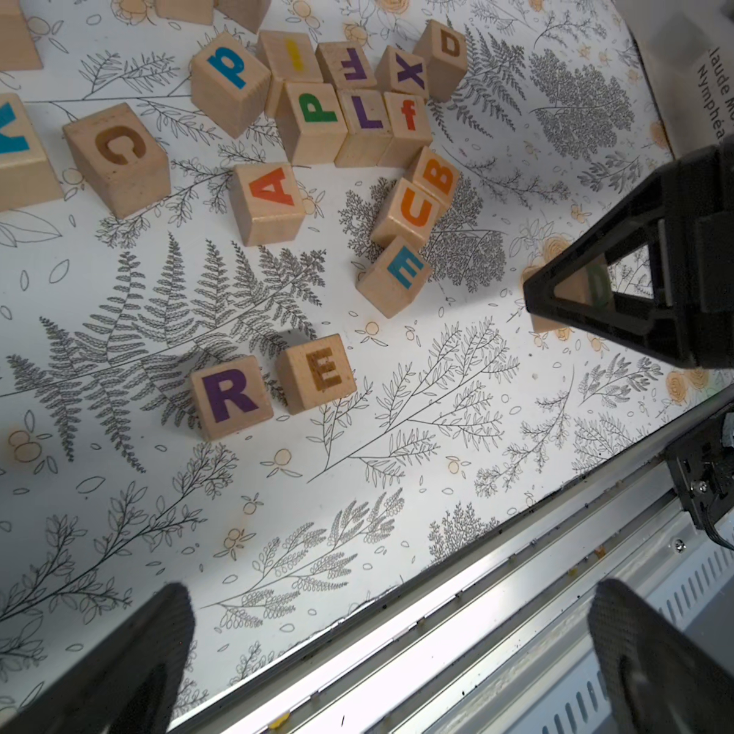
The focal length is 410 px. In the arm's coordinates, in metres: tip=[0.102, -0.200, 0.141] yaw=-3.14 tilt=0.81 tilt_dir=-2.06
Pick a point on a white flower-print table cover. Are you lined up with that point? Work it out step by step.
White flower-print table cover: pixel (11, 485)
Going straight down, the gripper lands at: (273, 526)
Error right in the image ≈ -0.108 m
Error up in the image ≈ 0.021 m
Image right, in the arm's axes = (cos(yaw), sin(yaw)) = (cos(-3.14), sin(-3.14)) = (-1.000, -0.002)
Image up, in the arm's axes = (-sin(yaw), cos(yaw)) = (0.002, -1.000)
Move = error right × image right + error up × image up = -0.108 × (-1.000, -0.002) + 0.021 × (0.002, -1.000) = (0.108, -0.021) m
Goal = tip + move = (0.102, -0.200) + (0.108, -0.021) = (0.210, -0.221) m
Distance to move = √(0.108² + (-0.021)²) = 0.110 m
Lined up (within 0.02 m)? 0.110 ≥ 0.02, so no
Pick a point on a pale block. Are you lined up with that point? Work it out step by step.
Pale block: pixel (122, 161)
Going straight down, the gripper lands at: (273, 526)
Error right in the image ≈ -0.082 m
Error up in the image ≈ 0.151 m
Image right, in the arm's axes = (cos(yaw), sin(yaw)) = (cos(-3.14), sin(-3.14)) = (-1.000, -0.002)
Image up, in the arm's axes = (-sin(yaw), cos(yaw)) = (0.002, -1.000)
Move = error right × image right + error up × image up = -0.082 × (-1.000, -0.002) + 0.151 × (0.002, -1.000) = (0.082, -0.151) m
Goal = tip + move = (0.102, -0.200) + (0.082, -0.151) = (0.184, -0.351) m
Distance to move = √(0.082² + (-0.151)²) = 0.172 m
Lined up (within 0.02 m)? 0.172 ≥ 0.02, so no
